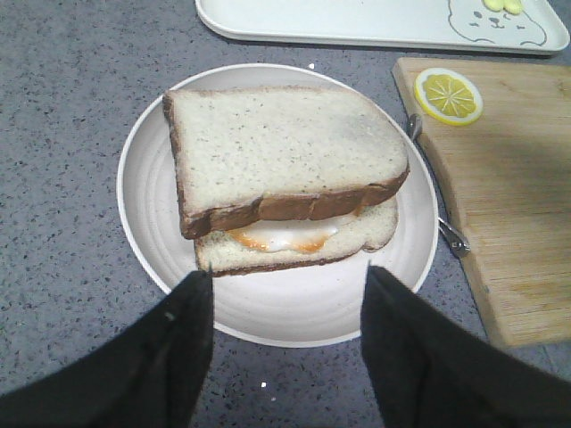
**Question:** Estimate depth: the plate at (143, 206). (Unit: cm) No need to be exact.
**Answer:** 26 cm

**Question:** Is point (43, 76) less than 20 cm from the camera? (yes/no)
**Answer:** No

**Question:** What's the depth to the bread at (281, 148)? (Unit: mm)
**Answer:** 252 mm

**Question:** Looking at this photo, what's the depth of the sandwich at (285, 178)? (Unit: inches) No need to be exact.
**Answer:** 9 in

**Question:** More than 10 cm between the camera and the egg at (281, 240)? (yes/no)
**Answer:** Yes

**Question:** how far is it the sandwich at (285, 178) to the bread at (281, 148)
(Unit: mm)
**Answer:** 25 mm

